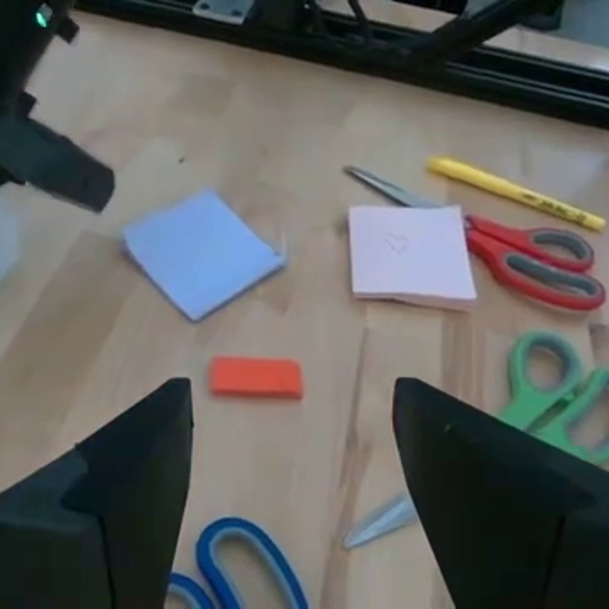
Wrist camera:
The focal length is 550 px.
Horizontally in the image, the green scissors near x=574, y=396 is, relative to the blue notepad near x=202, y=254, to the right.
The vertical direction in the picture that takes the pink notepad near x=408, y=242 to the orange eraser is down.
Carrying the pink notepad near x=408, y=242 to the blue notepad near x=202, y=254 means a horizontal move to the left in the frame.
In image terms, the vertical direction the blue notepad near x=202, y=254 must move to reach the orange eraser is down.
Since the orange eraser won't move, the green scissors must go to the left in the image to meet it.
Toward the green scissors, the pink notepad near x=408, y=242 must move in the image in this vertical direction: down.
